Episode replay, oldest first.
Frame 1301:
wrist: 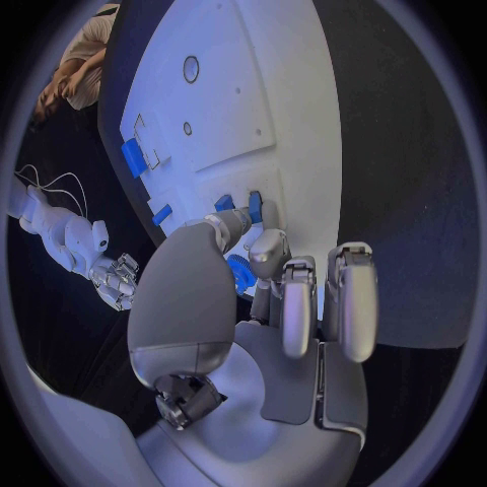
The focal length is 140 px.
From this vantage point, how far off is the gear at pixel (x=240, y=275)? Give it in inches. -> 8.8
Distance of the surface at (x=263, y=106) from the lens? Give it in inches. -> 3.2
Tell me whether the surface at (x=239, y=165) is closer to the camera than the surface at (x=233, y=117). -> no
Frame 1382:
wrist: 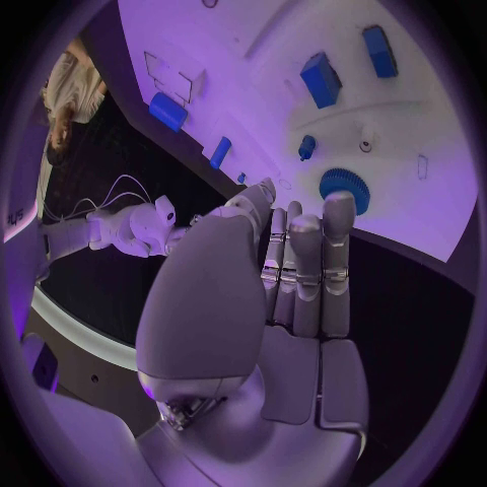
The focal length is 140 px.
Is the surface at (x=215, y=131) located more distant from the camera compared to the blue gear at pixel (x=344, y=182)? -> yes
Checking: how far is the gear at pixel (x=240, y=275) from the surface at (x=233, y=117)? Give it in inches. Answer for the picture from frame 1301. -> 7.0
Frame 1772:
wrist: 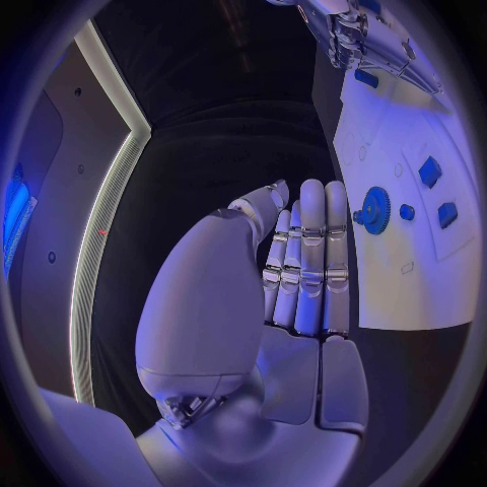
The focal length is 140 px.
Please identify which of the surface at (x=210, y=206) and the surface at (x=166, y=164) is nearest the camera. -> surface at (x=210, y=206)
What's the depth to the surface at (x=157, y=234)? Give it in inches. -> 28.2
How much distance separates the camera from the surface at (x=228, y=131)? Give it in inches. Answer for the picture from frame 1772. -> 31.6
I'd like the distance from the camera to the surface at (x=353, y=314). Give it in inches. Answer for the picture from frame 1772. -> 8.5
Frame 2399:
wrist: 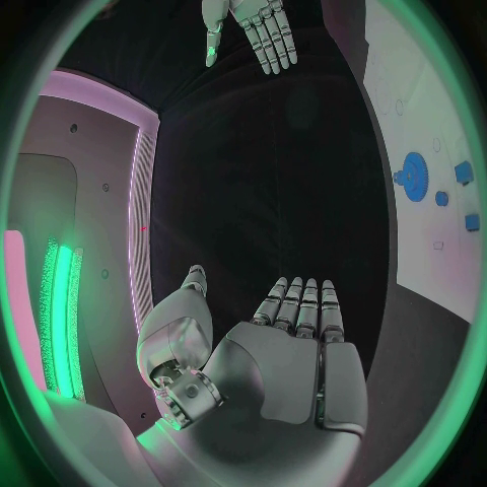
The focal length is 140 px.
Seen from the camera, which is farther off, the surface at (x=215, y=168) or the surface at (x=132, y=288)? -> surface at (x=132, y=288)
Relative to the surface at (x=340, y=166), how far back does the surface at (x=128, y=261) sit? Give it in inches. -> 18.4
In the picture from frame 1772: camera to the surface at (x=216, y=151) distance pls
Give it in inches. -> 30.4
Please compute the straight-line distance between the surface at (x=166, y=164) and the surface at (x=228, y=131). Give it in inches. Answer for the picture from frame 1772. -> 19.7
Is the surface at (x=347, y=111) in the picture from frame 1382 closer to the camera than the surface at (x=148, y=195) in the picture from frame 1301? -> yes
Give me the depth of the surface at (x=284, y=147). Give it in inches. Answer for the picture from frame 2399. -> 21.2
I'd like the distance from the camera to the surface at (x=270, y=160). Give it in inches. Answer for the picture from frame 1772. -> 26.3
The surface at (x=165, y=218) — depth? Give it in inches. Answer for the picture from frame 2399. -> 38.4
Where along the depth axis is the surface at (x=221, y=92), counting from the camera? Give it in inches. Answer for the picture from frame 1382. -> 4.4
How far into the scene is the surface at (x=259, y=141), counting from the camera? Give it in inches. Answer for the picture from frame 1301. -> 3.9
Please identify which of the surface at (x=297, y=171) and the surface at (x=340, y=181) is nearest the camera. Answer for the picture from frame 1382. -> surface at (x=340, y=181)
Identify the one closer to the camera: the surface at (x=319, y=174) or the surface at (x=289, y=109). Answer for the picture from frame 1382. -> surface at (x=289, y=109)
